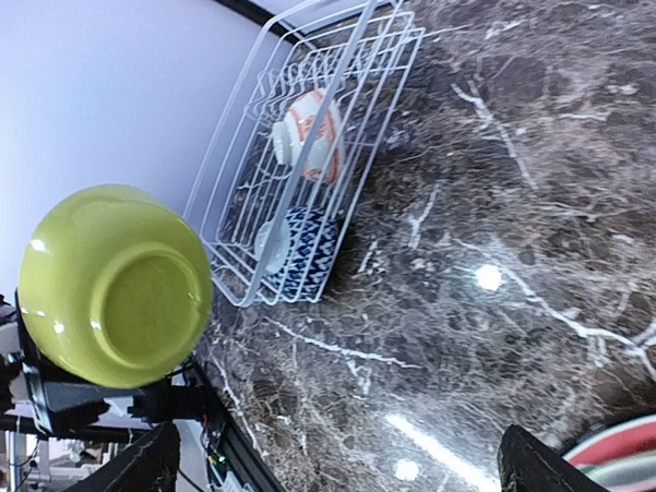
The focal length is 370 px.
- How much left-right adjustment before the fingers are lined up with the lime-green bowl near x=115, y=277? In mm, please. Reply in plain English.
- Roughly 95 mm to the left.
- How far forward is the lime-green bowl near x=115, y=277, measured from the fingertips along where the gripper points? In mm, please. Reply in plain English.
- About 59 mm.
- Would the jaws have to travel up or down in the wrist-cam image to be aimed directly at the lime-green bowl near x=115, y=277? Reply in plain English.
- It has to go up to point at the lime-green bowl near x=115, y=277.
